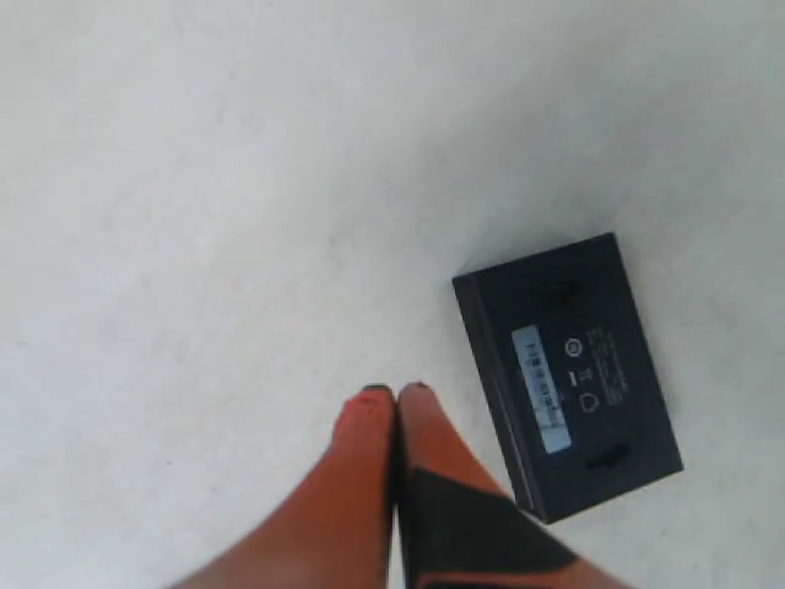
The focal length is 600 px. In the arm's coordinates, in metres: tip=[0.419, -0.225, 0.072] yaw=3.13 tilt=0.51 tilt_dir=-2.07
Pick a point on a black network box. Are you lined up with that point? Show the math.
Black network box: at (577, 404)
Going straight down, the gripper lands at: (331, 385)
Gap right in the image ≈ 0.075 m
Gap up in the image ≈ -0.005 m
Image right, in the arm's axes = (cos(yaw), sin(yaw)) = (cos(3.13), sin(3.13)) = (-1.000, 0.012)
Image up, in the arm's axes = (-sin(yaw), cos(yaw)) = (-0.012, -1.000)
Move = gap right · image right + gap up · image up = 0.075 · (-1.000, 0.012) + (-0.005) · (-0.012, -1.000) = (-0.075, 0.006) m
Goal = tip + move = (0.419, -0.225) + (-0.075, 0.006) = (0.344, -0.219) m
Length of the move = √((-0.075)² + 0.006²) = 0.075 m
Lined up (within 0.02 m)? 0.075 ≥ 0.02, so no
